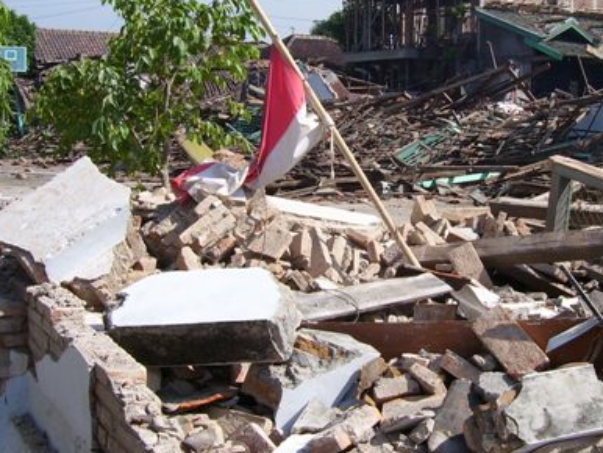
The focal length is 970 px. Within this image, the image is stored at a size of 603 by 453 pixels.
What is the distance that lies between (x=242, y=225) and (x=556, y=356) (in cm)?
282

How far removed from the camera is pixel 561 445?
3864mm

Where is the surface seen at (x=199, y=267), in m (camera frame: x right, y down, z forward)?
(-0.69, 0.28, 6.68)

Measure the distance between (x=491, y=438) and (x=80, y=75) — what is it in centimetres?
605

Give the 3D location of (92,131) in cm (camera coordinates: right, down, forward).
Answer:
(-186, -85, 879)

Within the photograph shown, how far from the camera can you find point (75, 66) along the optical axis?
8950mm

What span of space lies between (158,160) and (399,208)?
6108 millimetres

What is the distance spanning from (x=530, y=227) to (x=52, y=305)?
4.47 metres

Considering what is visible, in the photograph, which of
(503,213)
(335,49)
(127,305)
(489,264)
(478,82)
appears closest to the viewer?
(127,305)

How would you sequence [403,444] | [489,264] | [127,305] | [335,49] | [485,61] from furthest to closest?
[335,49] → [485,61] → [489,264] → [127,305] → [403,444]

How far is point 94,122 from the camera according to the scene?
8.79m

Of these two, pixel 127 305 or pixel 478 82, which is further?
pixel 478 82

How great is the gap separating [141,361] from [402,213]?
30.6ft

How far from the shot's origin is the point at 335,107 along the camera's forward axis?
22.7 meters

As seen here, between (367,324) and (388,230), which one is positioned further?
(388,230)

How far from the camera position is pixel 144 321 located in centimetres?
501

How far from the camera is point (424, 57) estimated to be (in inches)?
1322

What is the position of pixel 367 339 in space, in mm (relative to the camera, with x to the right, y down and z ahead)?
(374, 635, 5469)

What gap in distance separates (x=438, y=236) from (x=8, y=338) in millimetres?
3319

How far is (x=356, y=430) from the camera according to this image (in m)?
4.48

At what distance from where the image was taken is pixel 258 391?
493cm

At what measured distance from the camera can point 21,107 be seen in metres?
30.4

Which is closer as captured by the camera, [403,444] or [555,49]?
[403,444]
